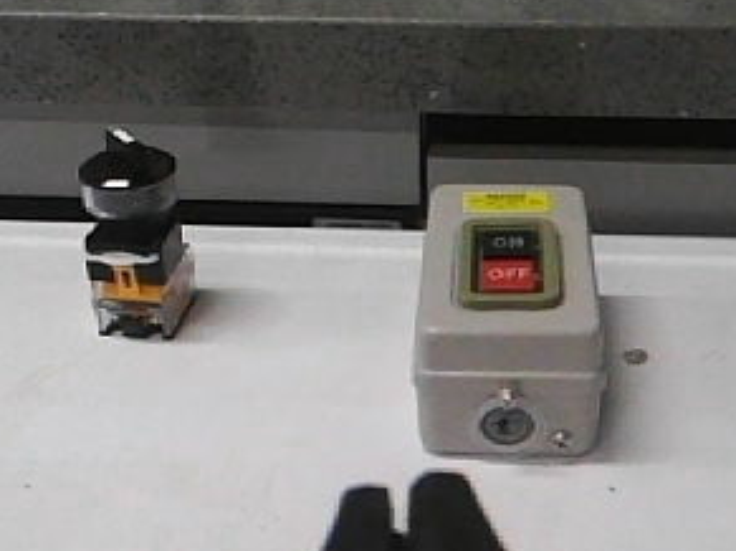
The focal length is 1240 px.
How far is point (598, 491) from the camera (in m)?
0.384
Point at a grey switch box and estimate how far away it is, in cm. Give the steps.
Location: (507, 327)
Edge pixels: (416, 320), (600, 320)
Size in pixels = 600 − 416 = 184 px
Real size ≈ 5.6 cm
Distance from the camera = focal length × real size / size in pixels = 1240 × 5.6 / 184 = 37.7 cm
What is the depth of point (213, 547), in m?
0.368
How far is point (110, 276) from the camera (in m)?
0.450
